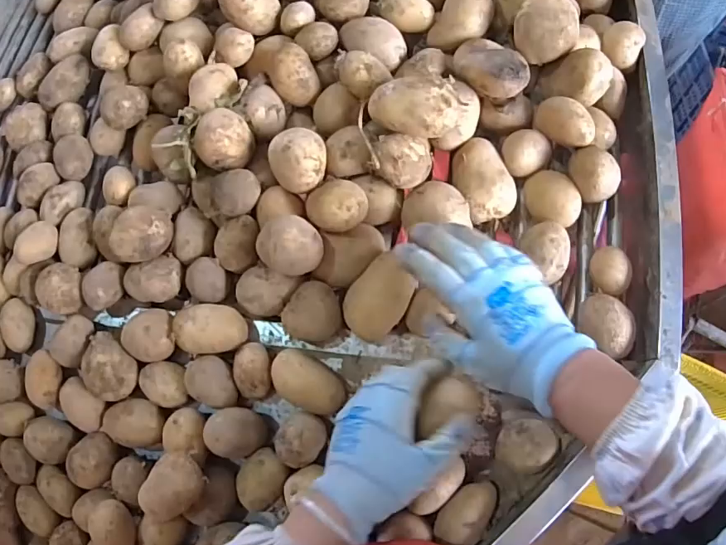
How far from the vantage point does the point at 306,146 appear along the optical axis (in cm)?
42.4

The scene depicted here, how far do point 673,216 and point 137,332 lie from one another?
1.695 ft

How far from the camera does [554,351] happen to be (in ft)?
1.071

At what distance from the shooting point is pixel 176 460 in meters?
0.391

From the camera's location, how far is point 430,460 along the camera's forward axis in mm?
339

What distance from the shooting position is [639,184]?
48.4cm

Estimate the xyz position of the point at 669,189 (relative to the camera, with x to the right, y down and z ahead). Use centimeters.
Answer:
(29.6, -8.9, 42.9)

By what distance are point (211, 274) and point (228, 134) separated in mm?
130

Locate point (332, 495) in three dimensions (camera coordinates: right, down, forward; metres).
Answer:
(-0.023, 0.155, 0.332)

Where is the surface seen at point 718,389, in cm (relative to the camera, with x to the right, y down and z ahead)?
(43.9, 13.4, 50.6)

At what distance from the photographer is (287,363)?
43.8 cm

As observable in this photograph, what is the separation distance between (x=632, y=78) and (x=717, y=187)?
0.272 meters

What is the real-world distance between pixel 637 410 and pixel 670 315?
0.163 metres

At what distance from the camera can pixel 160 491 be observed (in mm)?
378

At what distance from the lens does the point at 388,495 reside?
327mm

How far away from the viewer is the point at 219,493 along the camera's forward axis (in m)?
0.418
